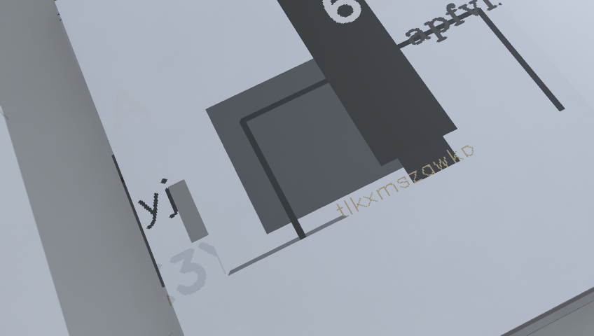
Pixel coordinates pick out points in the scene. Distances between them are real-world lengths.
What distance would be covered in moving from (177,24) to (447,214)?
0.371ft

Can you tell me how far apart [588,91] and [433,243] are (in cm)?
8.0

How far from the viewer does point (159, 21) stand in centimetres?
24.3

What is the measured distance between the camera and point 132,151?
0.718ft

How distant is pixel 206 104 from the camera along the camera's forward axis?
22.3cm

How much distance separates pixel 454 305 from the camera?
0.594 ft

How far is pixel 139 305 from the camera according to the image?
0.699ft

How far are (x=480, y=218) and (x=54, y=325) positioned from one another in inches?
5.09

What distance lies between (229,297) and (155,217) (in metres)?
0.03

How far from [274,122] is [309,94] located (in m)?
0.01

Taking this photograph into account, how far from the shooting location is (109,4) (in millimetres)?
251

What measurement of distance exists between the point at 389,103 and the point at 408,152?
0.059 feet

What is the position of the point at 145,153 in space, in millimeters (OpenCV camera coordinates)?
(-47, -4, 218)

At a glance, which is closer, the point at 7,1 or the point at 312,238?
the point at 312,238

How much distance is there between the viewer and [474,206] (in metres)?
0.19

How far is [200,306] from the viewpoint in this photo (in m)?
0.19

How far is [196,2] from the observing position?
0.804 ft

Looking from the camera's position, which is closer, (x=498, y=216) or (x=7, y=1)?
(x=498, y=216)

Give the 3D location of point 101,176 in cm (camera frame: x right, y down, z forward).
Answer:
(-6.5, 0.3, 23.7)

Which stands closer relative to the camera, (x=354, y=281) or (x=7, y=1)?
(x=354, y=281)

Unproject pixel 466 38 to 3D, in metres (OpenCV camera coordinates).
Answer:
(0.053, -0.041, 0.221)
